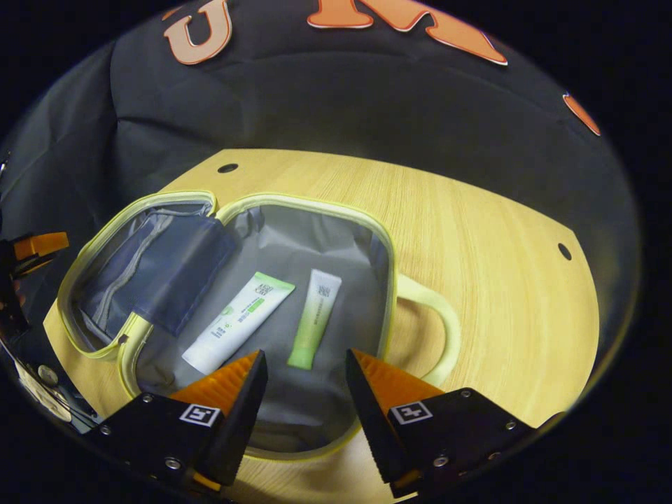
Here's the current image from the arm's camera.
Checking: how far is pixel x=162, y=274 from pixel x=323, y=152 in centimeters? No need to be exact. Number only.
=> 47
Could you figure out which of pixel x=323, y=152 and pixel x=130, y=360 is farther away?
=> pixel x=323, y=152
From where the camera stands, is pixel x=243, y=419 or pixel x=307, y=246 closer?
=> pixel x=243, y=419
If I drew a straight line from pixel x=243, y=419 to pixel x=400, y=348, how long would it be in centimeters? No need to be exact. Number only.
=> 19
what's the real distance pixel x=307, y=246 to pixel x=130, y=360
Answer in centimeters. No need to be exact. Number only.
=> 26
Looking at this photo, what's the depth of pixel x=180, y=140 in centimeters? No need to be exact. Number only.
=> 52
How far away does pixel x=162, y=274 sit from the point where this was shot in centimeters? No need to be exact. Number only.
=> 18
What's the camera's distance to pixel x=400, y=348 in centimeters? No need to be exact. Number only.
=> 21
